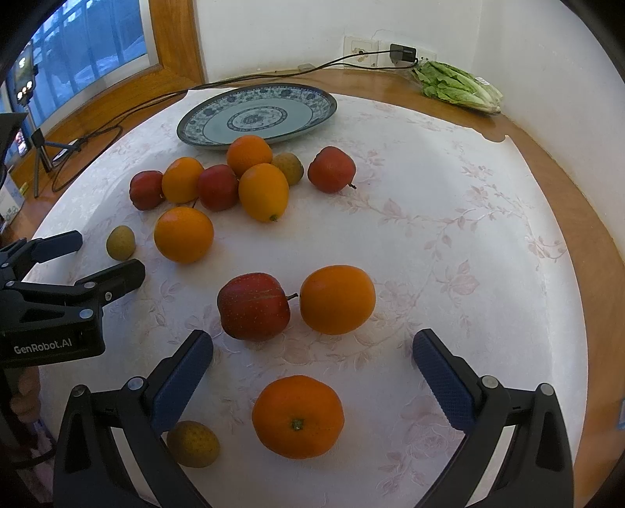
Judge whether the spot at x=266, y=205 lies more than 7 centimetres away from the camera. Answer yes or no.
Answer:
yes
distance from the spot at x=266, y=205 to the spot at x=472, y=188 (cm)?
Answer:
17.8 centimetres
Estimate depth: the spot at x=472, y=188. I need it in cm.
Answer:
17.6 centimetres
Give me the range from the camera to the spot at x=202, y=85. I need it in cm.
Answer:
39.4 centimetres
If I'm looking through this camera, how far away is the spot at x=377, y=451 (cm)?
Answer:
8.2 centimetres
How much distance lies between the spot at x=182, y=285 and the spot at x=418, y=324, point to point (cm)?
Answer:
13.4 centimetres
